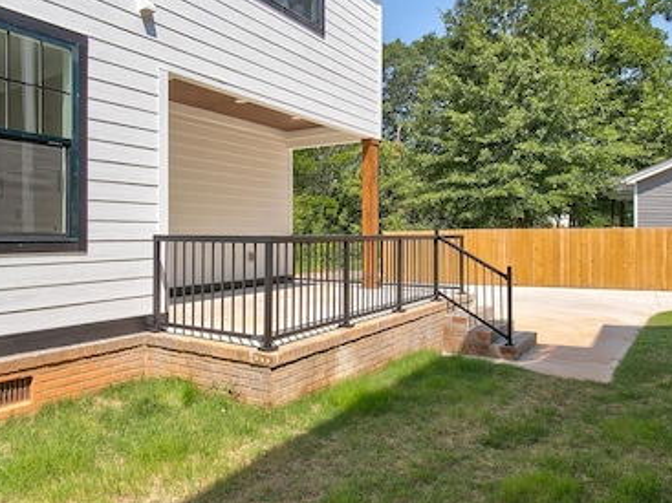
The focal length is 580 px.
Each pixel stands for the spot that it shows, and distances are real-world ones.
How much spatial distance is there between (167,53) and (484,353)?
187 inches

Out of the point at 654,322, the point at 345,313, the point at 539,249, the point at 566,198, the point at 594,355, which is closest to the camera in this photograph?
the point at 345,313

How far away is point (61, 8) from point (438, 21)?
23953mm

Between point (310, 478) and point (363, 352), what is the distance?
2.24 meters

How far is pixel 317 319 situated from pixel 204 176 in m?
3.27

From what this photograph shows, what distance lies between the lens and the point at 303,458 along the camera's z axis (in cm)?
345

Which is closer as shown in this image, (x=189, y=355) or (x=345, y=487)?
(x=345, y=487)

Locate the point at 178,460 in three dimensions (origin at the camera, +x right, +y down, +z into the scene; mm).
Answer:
(-900, 1178, 3252)

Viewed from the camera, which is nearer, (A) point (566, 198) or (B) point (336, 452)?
(B) point (336, 452)

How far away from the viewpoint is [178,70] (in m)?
5.03

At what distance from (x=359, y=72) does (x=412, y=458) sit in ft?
19.8

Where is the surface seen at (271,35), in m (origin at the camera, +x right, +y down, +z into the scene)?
(-0.73, -2.42, 6.32)

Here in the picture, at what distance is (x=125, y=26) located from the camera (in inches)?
176

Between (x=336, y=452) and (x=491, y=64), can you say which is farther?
(x=491, y=64)

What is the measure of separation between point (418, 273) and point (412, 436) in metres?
3.63

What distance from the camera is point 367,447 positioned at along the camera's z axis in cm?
367

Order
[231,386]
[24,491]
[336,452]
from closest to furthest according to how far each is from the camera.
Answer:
[24,491] → [336,452] → [231,386]

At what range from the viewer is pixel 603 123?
24310 mm

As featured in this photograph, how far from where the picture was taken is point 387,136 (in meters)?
39.0

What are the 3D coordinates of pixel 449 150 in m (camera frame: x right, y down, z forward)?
(4.09, -3.75, 21.80)

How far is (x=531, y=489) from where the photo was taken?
310 cm

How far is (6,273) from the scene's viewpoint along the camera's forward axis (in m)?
3.63

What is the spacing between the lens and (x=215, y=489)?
9.75 feet
